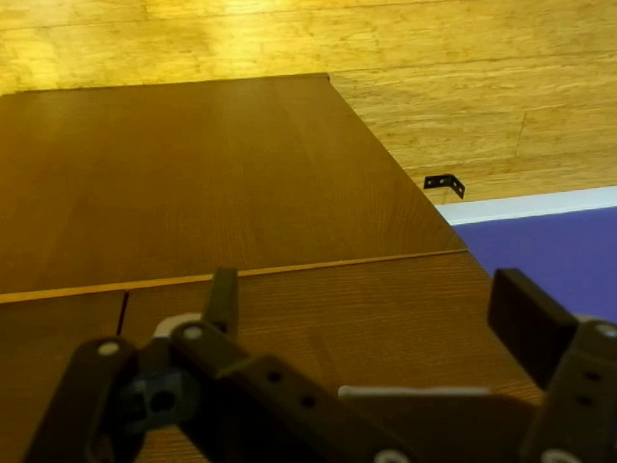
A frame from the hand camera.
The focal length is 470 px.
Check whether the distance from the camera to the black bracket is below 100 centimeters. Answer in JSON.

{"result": false}

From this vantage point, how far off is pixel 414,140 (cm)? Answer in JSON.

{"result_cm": 132.3}

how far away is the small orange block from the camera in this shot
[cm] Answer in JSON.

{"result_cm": null}

